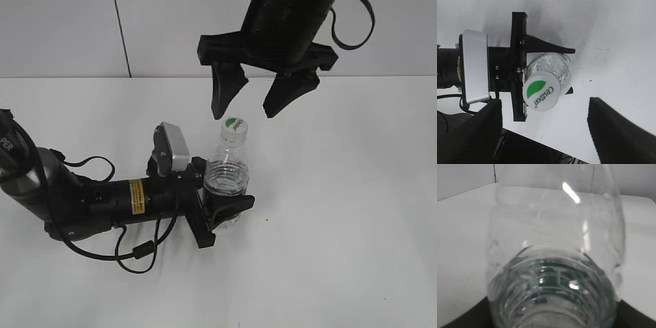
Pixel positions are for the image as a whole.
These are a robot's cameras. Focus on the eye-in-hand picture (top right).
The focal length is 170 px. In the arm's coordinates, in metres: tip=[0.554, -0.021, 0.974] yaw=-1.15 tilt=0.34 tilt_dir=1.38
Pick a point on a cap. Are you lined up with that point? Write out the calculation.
Cap: pixel (541, 91)
Spot straight below the gripper: (551, 101)
Gap right in the image ≈ -0.008 m
Gap up in the image ≈ 0.009 m
Image right, in the arm's axes = (cos(yaw), sin(yaw)) = (cos(-1.15), sin(-1.15)) = (0.408, -0.913)
Image up, in the arm's axes = (-sin(yaw), cos(yaw)) = (0.913, 0.408)
Move = gap right * image right + gap up * image up = -0.008 * (0.408, -0.913) + 0.009 * (0.913, 0.408) = (0.005, 0.011) m
New position = tip + move = (0.554, -0.021) + (0.005, 0.011) = (0.559, -0.010) m
Distance to move = sqrt(0.005^2 + 0.011^2) = 0.012 m
Lined up (within 0.02 m)? 0.012 < 0.02, so yes
